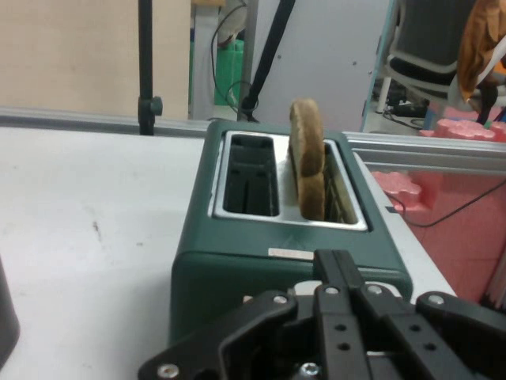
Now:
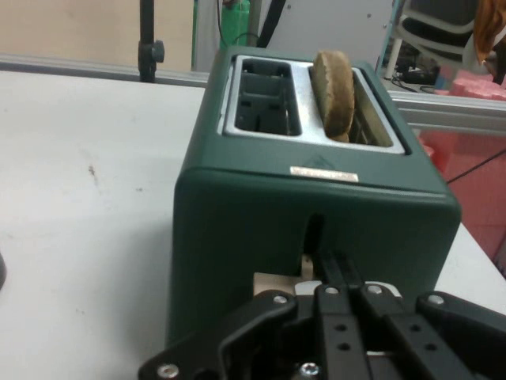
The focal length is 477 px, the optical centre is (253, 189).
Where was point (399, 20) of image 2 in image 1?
[387, 60]
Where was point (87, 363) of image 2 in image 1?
out of view
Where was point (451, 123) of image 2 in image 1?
[436, 163]
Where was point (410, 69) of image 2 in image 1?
[401, 102]
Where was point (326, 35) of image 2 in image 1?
[315, 81]
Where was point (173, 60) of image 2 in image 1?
[170, 108]
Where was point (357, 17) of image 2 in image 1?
[344, 65]
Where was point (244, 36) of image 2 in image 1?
[238, 85]
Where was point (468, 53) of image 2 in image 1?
[453, 91]
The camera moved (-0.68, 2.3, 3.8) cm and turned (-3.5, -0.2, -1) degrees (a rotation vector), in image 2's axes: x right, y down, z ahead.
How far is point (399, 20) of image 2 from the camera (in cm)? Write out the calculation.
In image 1: (387, 60)
Lens distortion: small
With the camera's turn undone = (387, 60) rotated by (3.5, 0.2, 1) degrees = (394, 30)
Disparity in y = 30 - 20 = 10 px
Pixels from centre = 30 - 189 = -159 px
Depth = (focal length × move down - pixels from centre × move ahead) / disparity = (477 × 2.3 - (-159) × 3.8) / 10 = (1097.1 - (-604.2)) / 10 = 1701.3 / 10 = 170.1 cm
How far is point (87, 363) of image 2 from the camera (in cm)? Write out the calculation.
In image 1: out of view, so can't triangulate
Depth by eye ≈ 26.7 cm
